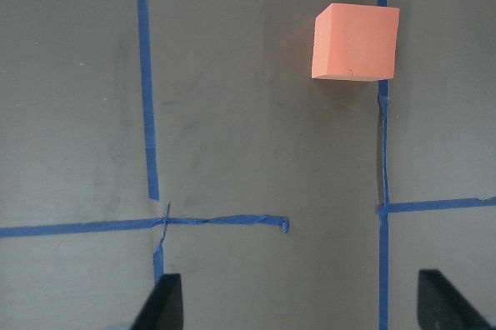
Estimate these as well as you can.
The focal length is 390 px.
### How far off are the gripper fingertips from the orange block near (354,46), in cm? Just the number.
22.6

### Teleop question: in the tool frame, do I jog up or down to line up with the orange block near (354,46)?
up

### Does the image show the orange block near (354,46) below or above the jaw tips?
above

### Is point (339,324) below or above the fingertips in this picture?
below

